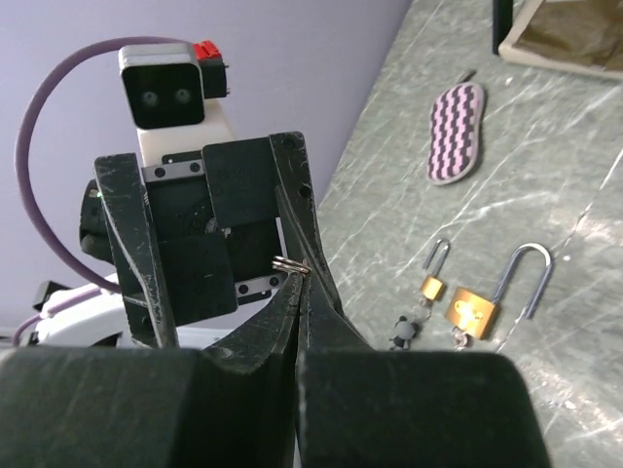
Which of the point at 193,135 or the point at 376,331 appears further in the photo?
the point at 376,331

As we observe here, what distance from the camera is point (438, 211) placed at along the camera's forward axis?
0.56 meters

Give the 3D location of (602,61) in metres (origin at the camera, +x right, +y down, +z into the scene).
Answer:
(0.283, -0.170, 0.378)

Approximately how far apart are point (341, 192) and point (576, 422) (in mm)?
546

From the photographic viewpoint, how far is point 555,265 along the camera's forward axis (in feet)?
1.32

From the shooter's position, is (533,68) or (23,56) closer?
(533,68)

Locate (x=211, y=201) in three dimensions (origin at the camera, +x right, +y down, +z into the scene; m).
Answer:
(-0.063, -0.018, 0.225)

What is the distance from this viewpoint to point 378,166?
0.71 meters

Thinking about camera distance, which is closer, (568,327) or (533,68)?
(568,327)

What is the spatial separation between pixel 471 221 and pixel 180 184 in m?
0.40

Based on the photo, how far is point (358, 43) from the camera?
0.78 metres

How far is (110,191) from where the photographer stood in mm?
193

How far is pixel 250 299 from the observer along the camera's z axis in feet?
0.77

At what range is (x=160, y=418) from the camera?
3.1 centimetres

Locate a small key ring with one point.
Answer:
(290, 264)

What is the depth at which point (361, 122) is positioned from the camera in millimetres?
792

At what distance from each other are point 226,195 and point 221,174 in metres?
0.01

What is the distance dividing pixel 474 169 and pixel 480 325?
0.21 m

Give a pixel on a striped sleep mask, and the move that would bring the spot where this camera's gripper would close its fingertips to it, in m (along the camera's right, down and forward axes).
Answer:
(455, 132), offset (0.200, -0.161, 0.395)
